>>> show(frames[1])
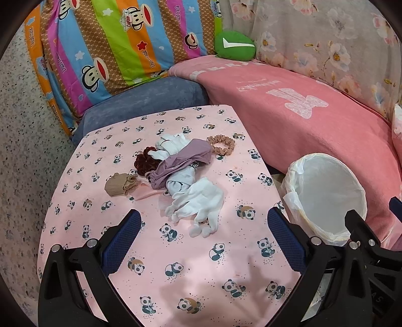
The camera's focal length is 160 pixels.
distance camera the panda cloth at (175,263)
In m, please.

around 0.218 m

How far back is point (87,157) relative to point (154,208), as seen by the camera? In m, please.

around 0.142 m

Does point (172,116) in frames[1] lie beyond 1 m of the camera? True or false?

false

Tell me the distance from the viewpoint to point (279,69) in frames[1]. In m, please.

around 0.825 m

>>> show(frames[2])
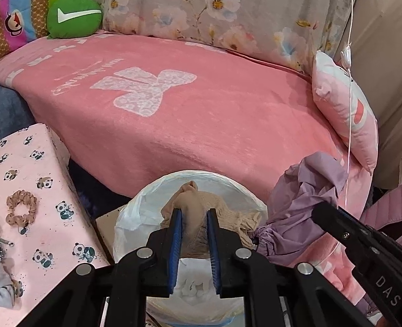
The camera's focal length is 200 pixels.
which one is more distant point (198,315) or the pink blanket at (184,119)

the pink blanket at (184,119)

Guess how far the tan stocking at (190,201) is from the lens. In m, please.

around 0.123 m

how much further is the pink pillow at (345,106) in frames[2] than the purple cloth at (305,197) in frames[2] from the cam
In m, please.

around 0.310 m

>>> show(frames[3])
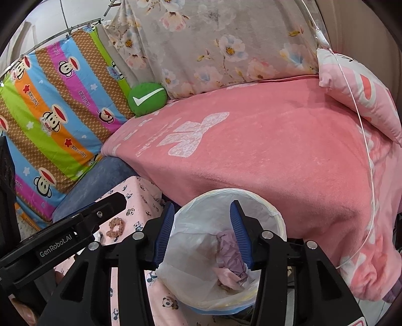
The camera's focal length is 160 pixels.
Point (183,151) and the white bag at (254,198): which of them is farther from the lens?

point (183,151)

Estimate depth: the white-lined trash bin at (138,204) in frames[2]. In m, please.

around 0.284 m

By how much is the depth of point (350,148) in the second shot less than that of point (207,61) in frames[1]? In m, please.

0.407 m

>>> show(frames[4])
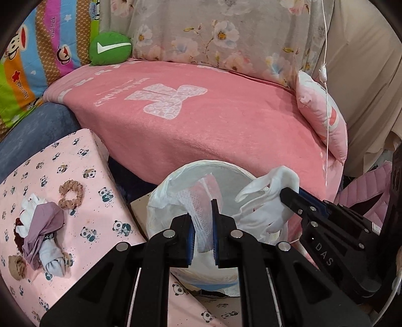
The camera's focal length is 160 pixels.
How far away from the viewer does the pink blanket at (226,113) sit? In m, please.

around 0.447 m

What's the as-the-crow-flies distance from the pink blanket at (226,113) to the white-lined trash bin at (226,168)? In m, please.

around 0.193 m

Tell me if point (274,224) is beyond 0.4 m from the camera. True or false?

false

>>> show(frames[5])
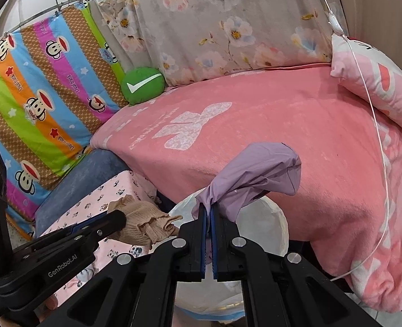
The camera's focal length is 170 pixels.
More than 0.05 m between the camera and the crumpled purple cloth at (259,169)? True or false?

true

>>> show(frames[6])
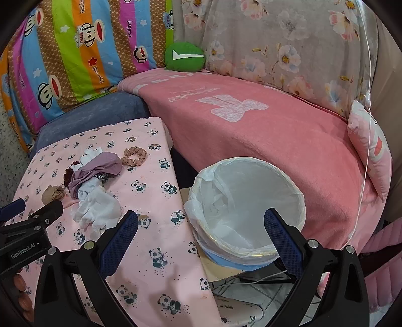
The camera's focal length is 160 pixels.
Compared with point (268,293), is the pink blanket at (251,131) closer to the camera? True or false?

true

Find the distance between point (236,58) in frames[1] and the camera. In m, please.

around 1.025 m

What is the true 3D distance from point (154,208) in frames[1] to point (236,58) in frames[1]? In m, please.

around 1.258 m

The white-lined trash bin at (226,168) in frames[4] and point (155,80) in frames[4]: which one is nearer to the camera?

the white-lined trash bin at (226,168) in frames[4]

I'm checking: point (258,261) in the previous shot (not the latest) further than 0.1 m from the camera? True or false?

false

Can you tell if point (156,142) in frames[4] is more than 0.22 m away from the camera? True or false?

true

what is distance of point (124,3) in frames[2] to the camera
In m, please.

around 0.753 m

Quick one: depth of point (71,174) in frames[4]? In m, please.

around 0.266 m

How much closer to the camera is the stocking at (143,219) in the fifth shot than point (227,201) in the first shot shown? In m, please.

0.134 m

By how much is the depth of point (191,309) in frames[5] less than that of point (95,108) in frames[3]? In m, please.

0.756 m

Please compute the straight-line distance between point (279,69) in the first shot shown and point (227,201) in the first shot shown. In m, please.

around 1.010 m

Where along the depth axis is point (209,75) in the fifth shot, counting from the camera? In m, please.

around 1.002 m

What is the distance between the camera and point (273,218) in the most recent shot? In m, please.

around 0.094 m

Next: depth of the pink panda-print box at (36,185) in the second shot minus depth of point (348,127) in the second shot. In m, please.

around -0.216 m

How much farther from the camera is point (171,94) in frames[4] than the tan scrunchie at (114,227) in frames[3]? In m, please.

0.086 m

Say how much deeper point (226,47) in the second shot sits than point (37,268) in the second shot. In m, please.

around 0.636 m

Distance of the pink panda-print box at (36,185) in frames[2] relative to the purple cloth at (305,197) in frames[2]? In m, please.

around 0.404 m

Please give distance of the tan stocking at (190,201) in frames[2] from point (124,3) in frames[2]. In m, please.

around 1.132 m

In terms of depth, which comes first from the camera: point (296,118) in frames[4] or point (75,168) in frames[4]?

point (75,168) in frames[4]

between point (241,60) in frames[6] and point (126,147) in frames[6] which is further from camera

point (241,60) in frames[6]

